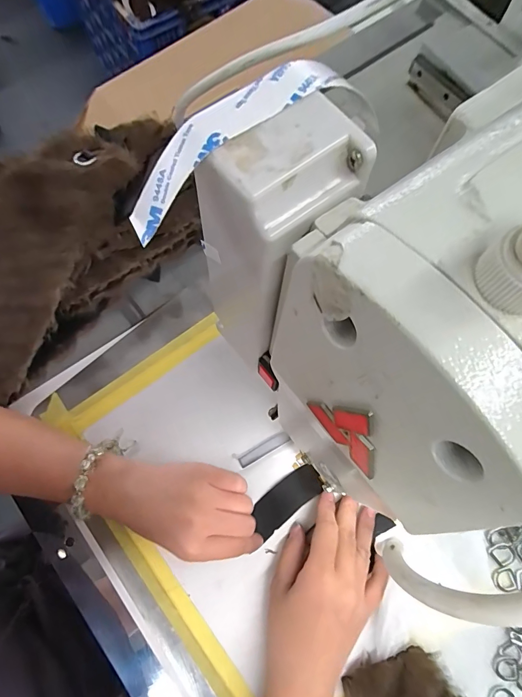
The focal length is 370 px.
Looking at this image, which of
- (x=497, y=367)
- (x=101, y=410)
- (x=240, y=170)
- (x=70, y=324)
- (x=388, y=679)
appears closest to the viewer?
(x=497, y=367)

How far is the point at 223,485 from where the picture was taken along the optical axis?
0.26m

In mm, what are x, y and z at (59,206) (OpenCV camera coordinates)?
(-187, -122, 360)

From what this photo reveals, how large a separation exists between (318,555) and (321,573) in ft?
0.04

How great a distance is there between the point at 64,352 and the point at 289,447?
9.91 inches

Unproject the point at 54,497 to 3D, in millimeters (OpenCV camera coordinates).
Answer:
(-167, 122, 268)

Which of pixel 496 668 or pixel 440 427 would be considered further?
pixel 496 668

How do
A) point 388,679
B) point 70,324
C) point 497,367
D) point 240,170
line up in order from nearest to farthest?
point 497,367, point 240,170, point 388,679, point 70,324

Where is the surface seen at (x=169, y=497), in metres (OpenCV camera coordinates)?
(-0.067, 0.110, 0.246)

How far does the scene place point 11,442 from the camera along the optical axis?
27.3 centimetres

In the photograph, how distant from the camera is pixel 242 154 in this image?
0.13m

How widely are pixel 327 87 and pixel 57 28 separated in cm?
231.0

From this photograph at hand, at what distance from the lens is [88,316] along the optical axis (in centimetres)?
40.7

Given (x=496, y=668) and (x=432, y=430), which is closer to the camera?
(x=432, y=430)

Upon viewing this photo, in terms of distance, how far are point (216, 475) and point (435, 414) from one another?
0.649 feet

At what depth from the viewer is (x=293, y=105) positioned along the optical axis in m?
0.14

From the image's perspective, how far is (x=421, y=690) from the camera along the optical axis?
0.781ft

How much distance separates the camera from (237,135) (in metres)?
0.13

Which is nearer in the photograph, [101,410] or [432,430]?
[432,430]

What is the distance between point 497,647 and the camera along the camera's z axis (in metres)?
0.27

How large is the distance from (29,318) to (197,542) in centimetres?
25.8

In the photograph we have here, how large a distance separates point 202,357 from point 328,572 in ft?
0.73

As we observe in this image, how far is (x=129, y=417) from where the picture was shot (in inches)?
13.45
